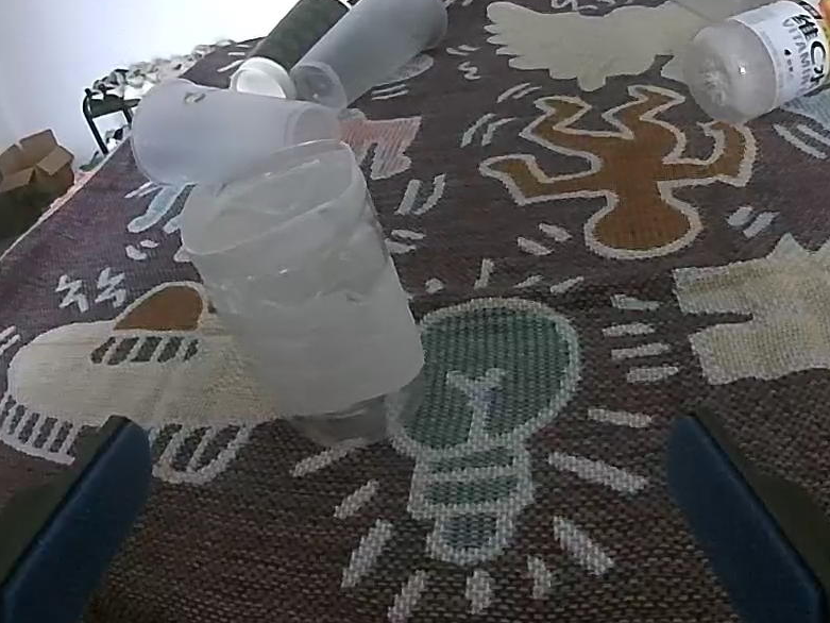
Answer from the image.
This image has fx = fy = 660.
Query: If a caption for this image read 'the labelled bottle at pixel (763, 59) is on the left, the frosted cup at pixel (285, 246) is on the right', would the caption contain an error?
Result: yes
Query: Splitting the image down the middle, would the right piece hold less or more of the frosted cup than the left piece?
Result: less
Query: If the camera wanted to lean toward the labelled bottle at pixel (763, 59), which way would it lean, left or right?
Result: right
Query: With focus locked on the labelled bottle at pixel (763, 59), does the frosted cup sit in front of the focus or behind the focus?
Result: in front of the focus
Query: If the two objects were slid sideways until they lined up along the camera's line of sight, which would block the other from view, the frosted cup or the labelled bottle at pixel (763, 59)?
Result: the frosted cup
